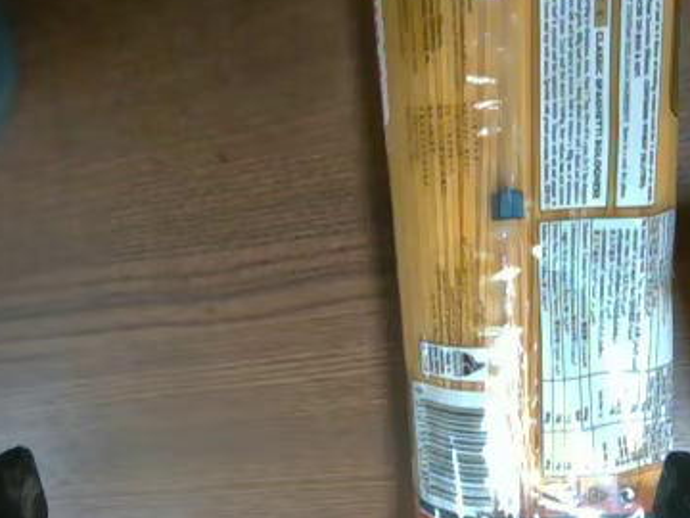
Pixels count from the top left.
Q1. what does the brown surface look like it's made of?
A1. wood, or something wood-look

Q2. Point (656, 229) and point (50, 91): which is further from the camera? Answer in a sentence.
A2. It's point (50, 91).

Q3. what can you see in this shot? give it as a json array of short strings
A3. ["spaghetti pack", "wooden surface", "black gripper tips", "blue-green object at the left edge"]

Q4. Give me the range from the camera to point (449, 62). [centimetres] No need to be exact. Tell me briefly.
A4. 17 cm, roughly.

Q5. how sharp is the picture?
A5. a bit soft and blurry

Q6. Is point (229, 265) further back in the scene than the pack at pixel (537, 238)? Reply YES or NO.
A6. YES

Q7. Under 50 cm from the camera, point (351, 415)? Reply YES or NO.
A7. YES

